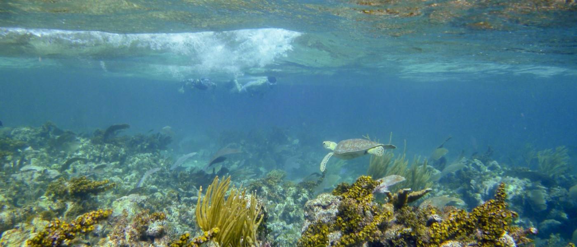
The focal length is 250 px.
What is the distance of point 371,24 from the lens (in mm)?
13438

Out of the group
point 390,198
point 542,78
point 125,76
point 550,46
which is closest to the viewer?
point 390,198

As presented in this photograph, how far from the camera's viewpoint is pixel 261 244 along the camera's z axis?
3043mm

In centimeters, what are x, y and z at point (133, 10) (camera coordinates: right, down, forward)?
(-799, -582, 1281)

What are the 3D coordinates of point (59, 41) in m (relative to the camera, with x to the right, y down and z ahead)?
(-17.89, -6.41, 19.42)

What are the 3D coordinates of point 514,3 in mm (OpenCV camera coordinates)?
(8591, -4581, 9461)

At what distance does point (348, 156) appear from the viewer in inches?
292

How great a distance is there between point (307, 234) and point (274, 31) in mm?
16764

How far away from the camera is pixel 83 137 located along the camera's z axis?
57.9 ft

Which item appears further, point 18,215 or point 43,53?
point 43,53

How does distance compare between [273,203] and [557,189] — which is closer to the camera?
[273,203]

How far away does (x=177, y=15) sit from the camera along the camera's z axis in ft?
43.7

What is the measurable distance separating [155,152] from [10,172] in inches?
257

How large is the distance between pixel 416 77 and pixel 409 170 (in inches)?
1275

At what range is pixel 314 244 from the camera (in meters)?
3.04

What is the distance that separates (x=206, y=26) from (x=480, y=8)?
1404 cm

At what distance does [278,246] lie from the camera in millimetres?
4320

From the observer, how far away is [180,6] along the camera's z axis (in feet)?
39.5

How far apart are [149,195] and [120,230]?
5.69 meters

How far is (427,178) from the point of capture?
31.5ft

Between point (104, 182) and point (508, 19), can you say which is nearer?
point (104, 182)

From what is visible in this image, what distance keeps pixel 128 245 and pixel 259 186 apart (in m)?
6.07

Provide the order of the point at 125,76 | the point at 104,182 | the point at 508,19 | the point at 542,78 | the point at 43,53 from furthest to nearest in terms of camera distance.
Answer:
the point at 125,76 → the point at 542,78 → the point at 43,53 → the point at 508,19 → the point at 104,182
